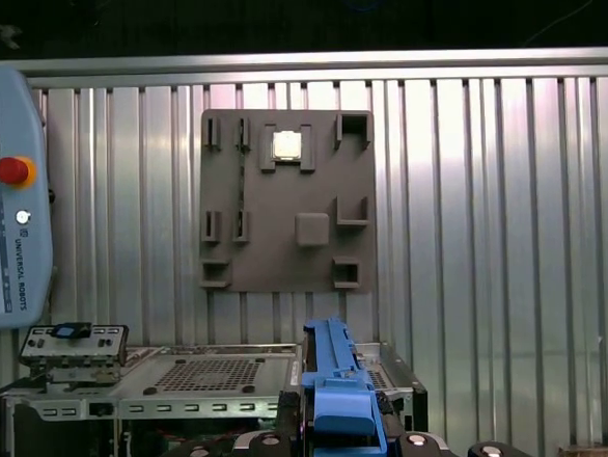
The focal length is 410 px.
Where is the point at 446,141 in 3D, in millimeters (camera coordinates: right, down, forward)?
(174, -105, 498)

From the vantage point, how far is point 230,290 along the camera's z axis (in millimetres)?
488

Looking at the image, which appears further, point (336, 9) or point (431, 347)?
point (336, 9)

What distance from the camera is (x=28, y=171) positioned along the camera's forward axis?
459 millimetres

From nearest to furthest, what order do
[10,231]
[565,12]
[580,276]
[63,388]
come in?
1. [63,388]
2. [10,231]
3. [580,276]
4. [565,12]

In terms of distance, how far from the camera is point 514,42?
1319 mm

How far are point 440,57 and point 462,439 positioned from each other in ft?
1.529

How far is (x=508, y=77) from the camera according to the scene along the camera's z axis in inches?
19.71

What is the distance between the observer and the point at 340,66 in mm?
502

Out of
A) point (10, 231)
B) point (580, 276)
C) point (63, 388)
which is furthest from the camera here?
point (580, 276)

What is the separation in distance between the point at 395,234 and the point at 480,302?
13.3 centimetres

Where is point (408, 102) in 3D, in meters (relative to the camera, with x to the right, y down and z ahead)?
(0.127, -0.153, 0.500)

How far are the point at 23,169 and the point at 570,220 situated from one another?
2.081 ft

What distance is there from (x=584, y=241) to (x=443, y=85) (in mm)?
257

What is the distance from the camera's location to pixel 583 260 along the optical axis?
491 millimetres

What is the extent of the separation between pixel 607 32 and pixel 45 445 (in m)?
1.765

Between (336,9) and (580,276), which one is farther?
(336,9)

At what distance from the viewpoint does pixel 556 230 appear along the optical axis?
49.3 cm

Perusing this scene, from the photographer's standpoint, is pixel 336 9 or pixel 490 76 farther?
pixel 336 9

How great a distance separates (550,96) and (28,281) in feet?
2.135

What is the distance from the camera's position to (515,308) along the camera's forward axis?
19.30 inches

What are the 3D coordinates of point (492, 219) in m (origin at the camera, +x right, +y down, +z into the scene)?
(0.229, -0.011, 0.494)

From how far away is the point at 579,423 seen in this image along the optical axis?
19.13 inches
